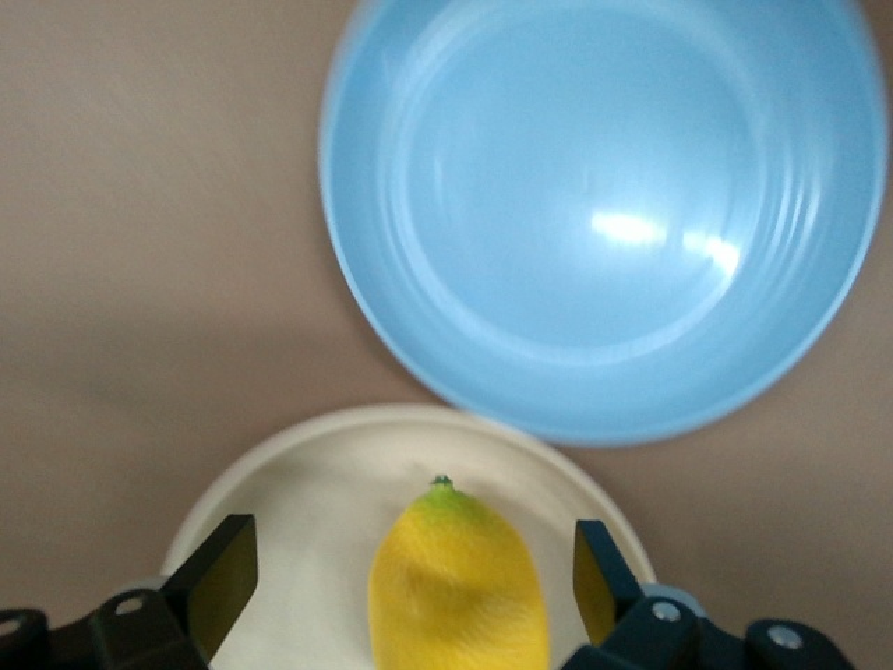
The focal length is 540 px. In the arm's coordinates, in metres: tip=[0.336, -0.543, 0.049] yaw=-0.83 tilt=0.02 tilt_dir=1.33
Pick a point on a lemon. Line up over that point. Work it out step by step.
Lemon: pixel (458, 578)
Going straight down, the gripper lands at: (423, 509)
Error right in the picture: about 0.013 m
Error up in the picture: about -0.017 m
Picture right, in the arm's axes = (cos(yaw), sin(yaw)) = (cos(-0.83), sin(-0.83)) = (0.675, -0.738)
Picture up, in the arm's axes = (-sin(yaw), cos(yaw)) = (0.738, 0.675)
Move = error right * picture right + error up * picture up = 0.013 * (0.675, -0.738) + (-0.017) * (0.738, 0.675) = (-0.004, -0.021) m
New position = tip + move = (0.336, -0.543) + (-0.004, -0.021) = (0.332, -0.564) m
Distance to move = sqrt((-0.004)^2 + (-0.021)^2) = 0.021 m
Lined up already (within 0.02 m)? 0.021 >= 0.02, so no
